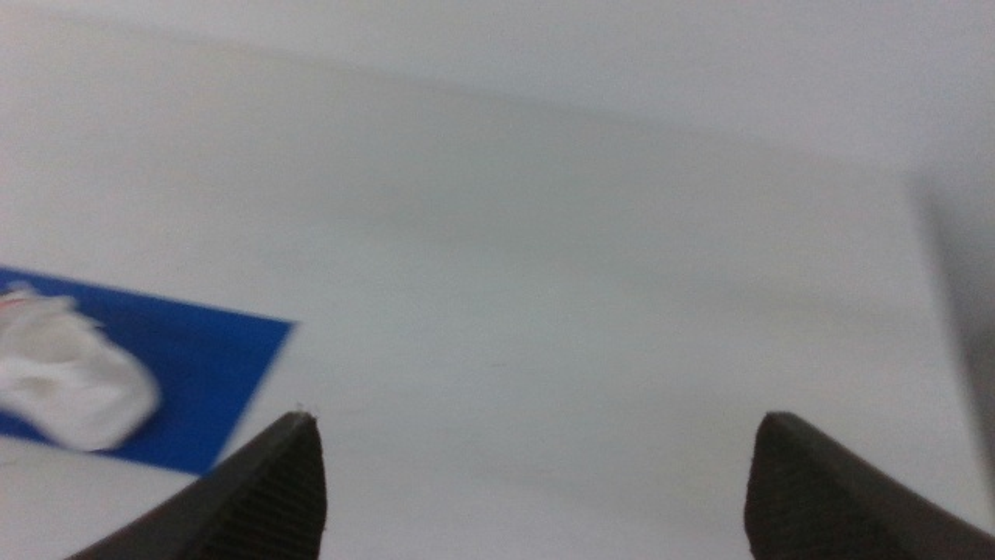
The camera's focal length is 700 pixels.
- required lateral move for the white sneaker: Left
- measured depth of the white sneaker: 13in
